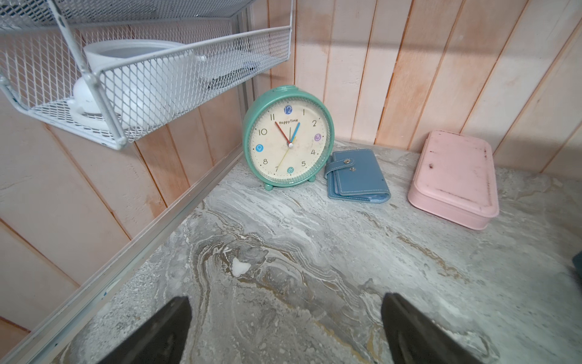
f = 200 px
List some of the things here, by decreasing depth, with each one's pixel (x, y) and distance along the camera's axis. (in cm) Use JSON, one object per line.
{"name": "blue leather wallet", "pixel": [355, 175], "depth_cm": 29.9}
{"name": "green alarm clock", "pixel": [288, 133], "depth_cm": 26.9}
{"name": "pink box", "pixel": [454, 180], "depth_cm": 26.7}
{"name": "dark teal object", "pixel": [274, 96], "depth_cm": 23.7}

